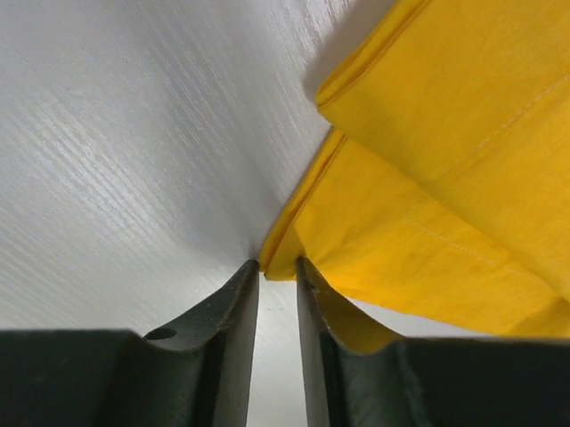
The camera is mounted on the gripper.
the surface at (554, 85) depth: 10.9 cm.
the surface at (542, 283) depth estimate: 17.6 cm.
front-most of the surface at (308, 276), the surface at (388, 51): The surface at (388, 51).
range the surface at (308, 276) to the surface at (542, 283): 13.7 cm.
